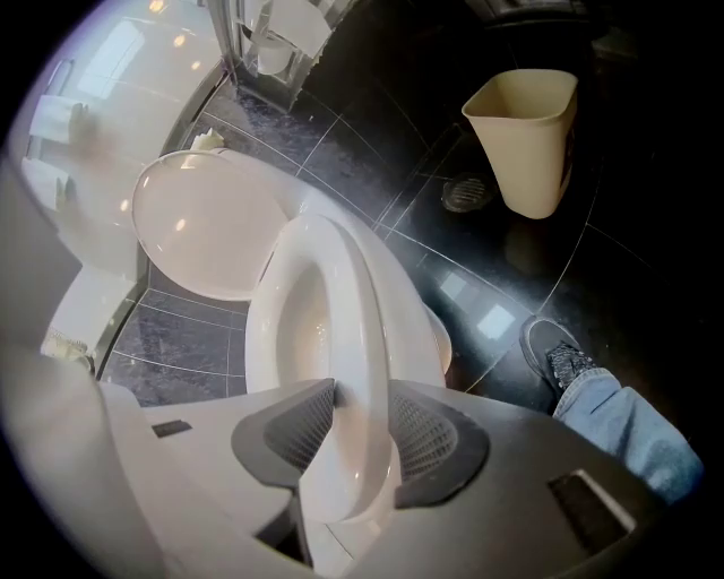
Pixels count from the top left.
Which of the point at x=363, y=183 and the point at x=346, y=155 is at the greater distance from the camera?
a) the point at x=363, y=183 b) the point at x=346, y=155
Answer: a)
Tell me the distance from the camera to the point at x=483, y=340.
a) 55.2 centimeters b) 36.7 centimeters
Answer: b)
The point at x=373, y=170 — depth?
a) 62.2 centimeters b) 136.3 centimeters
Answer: a)
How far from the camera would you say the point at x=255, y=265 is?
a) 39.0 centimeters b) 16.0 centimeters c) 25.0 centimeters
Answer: a)
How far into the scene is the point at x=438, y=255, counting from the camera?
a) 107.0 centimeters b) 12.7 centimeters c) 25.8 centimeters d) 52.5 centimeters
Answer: d)
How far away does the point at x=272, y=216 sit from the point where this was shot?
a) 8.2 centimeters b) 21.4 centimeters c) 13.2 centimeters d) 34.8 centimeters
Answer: d)
